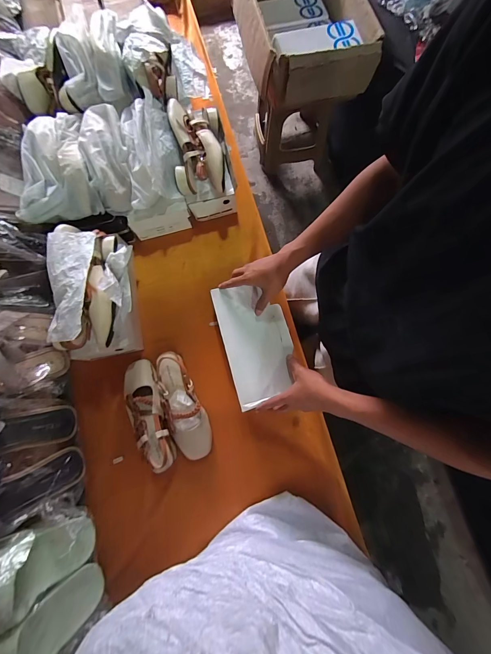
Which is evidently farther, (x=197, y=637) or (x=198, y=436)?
(x=198, y=436)

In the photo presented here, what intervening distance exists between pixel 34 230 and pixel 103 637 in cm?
68.4

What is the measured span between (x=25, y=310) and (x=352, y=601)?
27.68 inches

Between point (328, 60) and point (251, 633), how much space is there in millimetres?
1315

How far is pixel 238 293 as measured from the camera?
65.8 cm

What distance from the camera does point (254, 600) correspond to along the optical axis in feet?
1.27

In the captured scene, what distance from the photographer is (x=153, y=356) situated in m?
0.74

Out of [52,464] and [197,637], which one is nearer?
[197,637]

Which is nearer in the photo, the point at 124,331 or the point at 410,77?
the point at 410,77

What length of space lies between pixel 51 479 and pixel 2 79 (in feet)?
2.81

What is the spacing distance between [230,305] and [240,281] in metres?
0.08

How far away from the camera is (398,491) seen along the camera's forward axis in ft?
4.00

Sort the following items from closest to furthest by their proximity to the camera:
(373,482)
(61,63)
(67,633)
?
(67,633) → (61,63) → (373,482)

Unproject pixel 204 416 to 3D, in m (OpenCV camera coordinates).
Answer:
(-0.085, 0.185, 0.690)

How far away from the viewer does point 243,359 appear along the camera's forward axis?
0.65 meters

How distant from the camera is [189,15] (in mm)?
869

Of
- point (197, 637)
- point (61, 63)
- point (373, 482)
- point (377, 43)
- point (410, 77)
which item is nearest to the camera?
point (410, 77)

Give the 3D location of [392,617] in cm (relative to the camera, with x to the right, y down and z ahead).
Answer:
(20.6, 39.1, 44.9)

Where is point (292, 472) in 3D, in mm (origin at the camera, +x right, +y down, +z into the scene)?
(108, 307, 690)

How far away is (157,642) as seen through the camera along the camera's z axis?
332 mm

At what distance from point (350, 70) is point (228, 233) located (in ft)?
2.45

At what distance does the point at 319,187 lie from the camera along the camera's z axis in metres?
1.51

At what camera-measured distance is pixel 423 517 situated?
1.31 m
